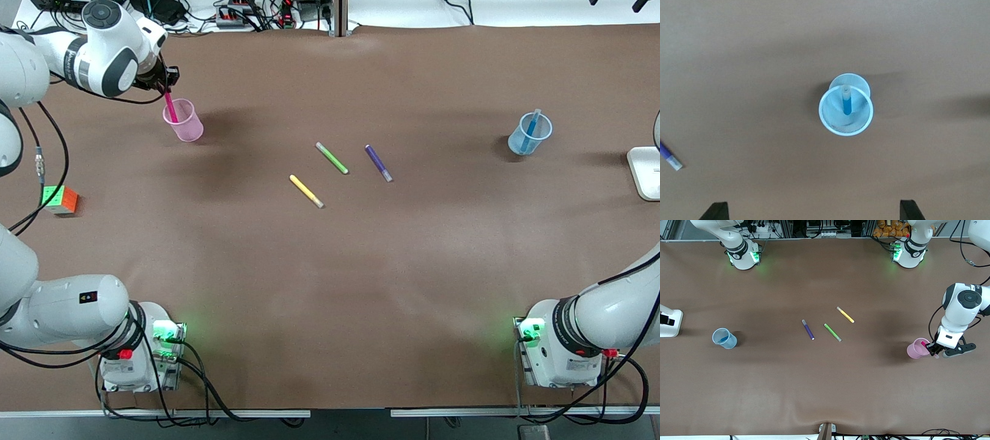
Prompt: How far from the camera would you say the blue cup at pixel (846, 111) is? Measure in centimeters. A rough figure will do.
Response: about 56 cm

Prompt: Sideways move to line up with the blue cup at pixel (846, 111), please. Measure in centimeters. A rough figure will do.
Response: right: 4 cm

